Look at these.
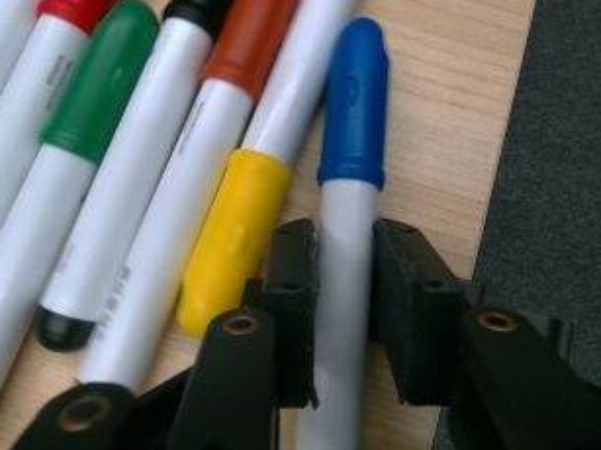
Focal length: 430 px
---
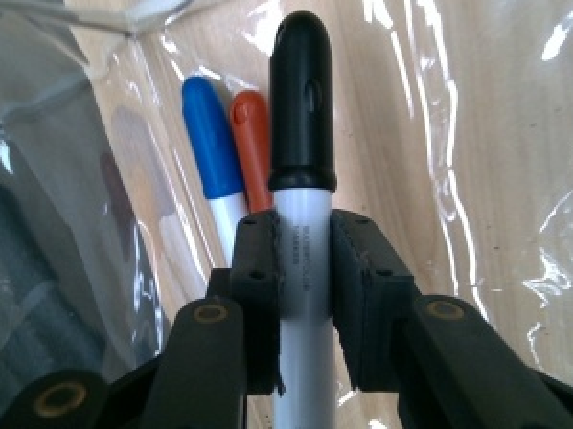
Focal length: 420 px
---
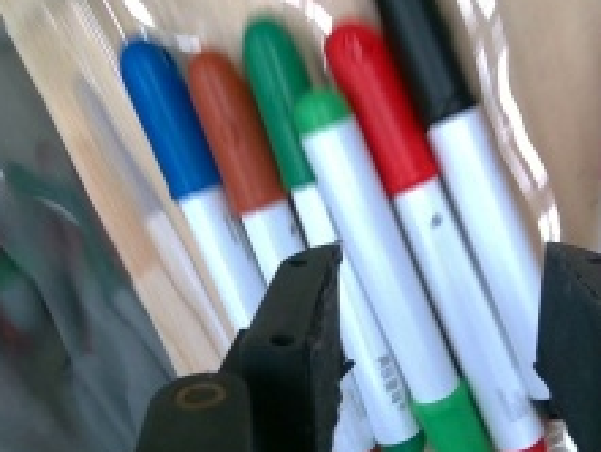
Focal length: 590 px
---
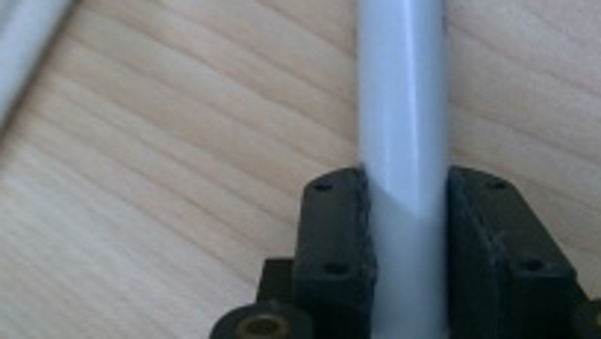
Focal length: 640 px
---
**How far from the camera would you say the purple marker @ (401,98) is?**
Close to 90 mm.

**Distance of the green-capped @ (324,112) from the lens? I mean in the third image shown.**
Estimated at 155 mm.

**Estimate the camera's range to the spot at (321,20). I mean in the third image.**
I'd estimate 167 mm.

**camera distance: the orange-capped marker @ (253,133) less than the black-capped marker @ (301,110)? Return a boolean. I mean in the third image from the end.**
False

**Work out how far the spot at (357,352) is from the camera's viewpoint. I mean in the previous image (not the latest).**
Somewhere near 168 mm.

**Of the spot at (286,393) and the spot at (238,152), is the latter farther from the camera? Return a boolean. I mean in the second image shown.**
True

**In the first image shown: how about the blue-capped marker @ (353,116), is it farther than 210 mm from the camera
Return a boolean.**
False

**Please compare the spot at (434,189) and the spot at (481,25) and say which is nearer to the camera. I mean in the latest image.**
The spot at (434,189) is the nearer one.

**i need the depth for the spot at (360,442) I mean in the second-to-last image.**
174 mm, roughly.

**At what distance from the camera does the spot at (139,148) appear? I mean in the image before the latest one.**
Looks like 193 mm.

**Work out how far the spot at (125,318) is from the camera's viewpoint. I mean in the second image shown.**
The camera is 208 mm from the spot at (125,318).

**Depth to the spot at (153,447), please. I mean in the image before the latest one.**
Roughly 62 mm from the viewpoint.

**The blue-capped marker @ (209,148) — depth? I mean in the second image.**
157 mm or so.

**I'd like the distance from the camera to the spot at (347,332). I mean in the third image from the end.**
Around 86 mm.

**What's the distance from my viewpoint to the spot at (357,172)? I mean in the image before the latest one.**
157 mm from the camera.

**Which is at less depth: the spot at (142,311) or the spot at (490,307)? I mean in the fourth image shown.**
The spot at (490,307) is nearer the lens.

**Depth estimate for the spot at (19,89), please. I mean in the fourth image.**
122 mm from the camera.

